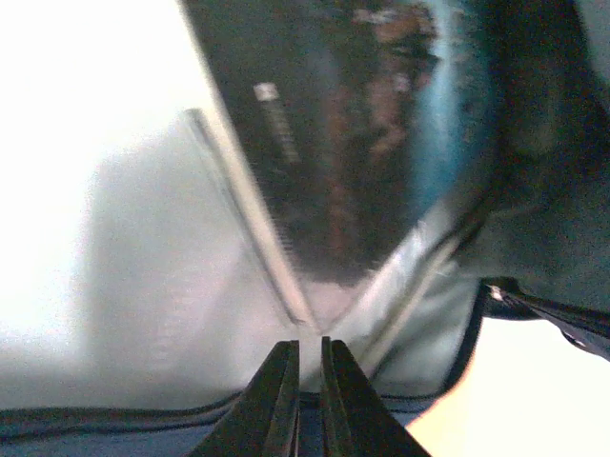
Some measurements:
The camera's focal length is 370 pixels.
### What depth would a depth sensor at the camera report for the spot at (165,356), in m?
~0.107 m

### which is deeper the spot at (276,382) or the spot at (184,287)
The spot at (184,287)

### depth from camera for the spot at (157,328)
(Unit: m)
~0.104 m

### Give me the direct distance from the spot at (184,287) to the spot at (165,356). (Unit: m)
~0.021 m

### How much distance separates the camera from the spot at (293,377), in m?
~0.076 m

### Can you tell how far the spot at (79,435) is from the camera, in m?
~0.087 m

